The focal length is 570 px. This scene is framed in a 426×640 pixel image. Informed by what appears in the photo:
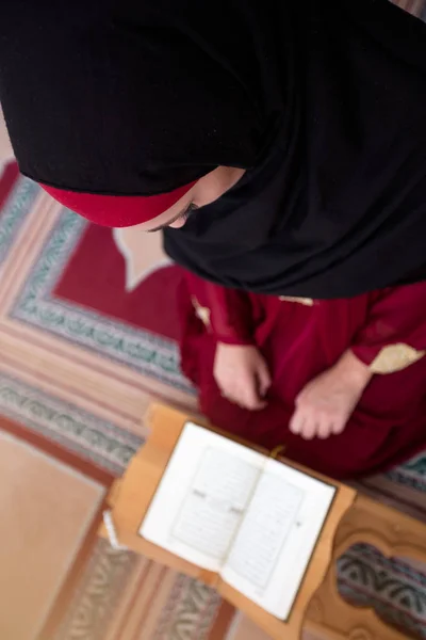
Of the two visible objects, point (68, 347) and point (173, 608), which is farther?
point (68, 347)

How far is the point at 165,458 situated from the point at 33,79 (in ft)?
1.99

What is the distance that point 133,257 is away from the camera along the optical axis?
1257 millimetres

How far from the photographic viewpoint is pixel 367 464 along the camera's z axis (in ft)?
3.05

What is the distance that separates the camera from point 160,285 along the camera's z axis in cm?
123

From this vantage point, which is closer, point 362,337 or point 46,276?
point 362,337

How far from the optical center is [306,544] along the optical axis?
2.47ft

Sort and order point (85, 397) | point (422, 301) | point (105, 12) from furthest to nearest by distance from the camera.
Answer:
point (85, 397), point (422, 301), point (105, 12)

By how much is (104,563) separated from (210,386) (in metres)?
0.40

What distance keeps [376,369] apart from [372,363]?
0.05 ft

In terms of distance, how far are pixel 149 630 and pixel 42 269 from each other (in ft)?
2.59

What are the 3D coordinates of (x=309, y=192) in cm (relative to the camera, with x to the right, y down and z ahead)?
(9, -12, 55)

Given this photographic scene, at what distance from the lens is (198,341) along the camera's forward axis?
1038 mm

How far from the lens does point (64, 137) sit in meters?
0.40

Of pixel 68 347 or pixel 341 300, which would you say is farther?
pixel 68 347

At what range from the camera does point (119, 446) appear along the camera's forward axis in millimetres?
1144

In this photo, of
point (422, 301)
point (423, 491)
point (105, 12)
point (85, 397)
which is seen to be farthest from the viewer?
point (85, 397)

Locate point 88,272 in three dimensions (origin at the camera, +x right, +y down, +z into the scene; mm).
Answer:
(-279, -107, 1280)

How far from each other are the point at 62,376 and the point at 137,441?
8.9 inches

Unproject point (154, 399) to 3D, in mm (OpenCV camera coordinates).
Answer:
(-118, 162, 1160)

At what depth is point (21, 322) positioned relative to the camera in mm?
1283

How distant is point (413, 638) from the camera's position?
915 mm

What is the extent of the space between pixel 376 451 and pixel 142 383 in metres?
0.49
